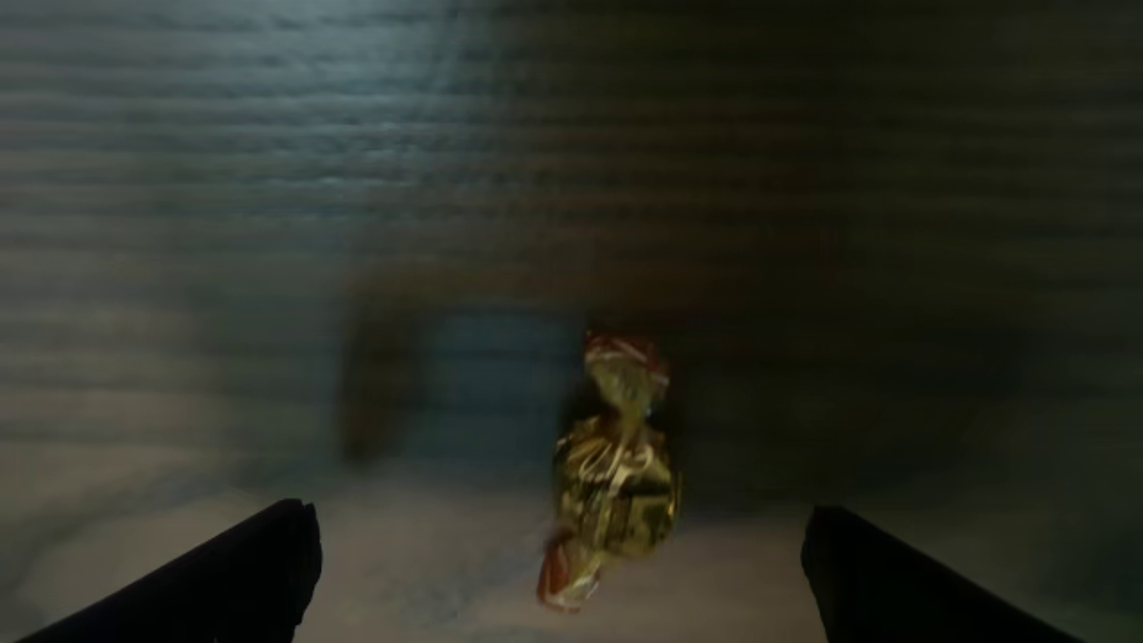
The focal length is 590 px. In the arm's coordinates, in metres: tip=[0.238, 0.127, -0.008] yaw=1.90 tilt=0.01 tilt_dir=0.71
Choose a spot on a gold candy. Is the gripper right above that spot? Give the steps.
Gold candy: pixel (615, 474)
Going straight down, the gripper lands at: (570, 506)
Gap right in the image ≈ 0.007 m
Gap up in the image ≈ 0.010 m
Image right, in the arm's axes = (cos(yaw), sin(yaw)) = (cos(1.90), sin(1.90)) = (-0.323, 0.946)
Image up, in the arm's axes = (-sin(yaw), cos(yaw)) = (-0.946, -0.323)
Move = gap right × image right + gap up × image up = 0.007 × (-0.323, 0.946) + 0.010 × (-0.946, -0.323) = (-0.012, 0.003) m
Target = tip + move = (0.238, 0.127) + (-0.012, 0.003) = (0.226, 0.130) m
Length of the move = √((-0.012)² + 0.003²) = 0.012 m
Lined up (within 0.02 m)? 0.012 < 0.02, so yes
